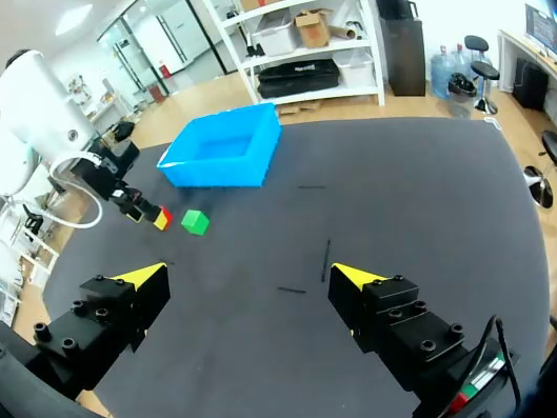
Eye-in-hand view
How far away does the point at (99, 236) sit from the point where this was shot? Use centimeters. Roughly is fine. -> around 45 cm
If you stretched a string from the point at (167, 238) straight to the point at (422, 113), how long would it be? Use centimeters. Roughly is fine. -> around 185 cm
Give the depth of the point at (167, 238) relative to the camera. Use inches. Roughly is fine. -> around 15 in
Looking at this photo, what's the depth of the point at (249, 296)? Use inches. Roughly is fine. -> around 11 in
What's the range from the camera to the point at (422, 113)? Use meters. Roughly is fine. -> around 1.37 m
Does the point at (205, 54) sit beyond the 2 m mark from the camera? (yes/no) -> yes
